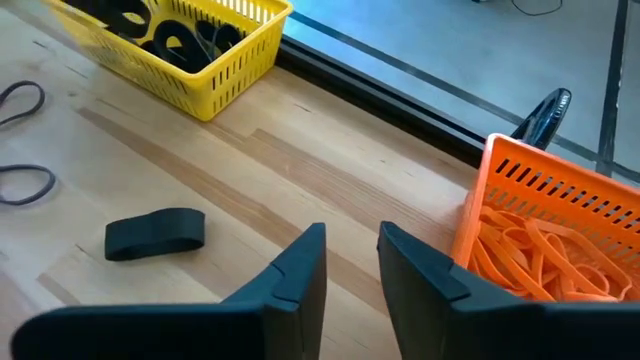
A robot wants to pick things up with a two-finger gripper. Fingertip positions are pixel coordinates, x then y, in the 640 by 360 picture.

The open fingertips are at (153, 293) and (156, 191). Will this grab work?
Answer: Yes

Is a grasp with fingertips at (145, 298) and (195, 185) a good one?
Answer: Yes

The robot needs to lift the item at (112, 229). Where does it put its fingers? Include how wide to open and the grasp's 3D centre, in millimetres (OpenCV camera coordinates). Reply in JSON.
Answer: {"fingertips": [[157, 271], [161, 206]], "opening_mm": 42, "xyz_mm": [-100, 34, 192]}

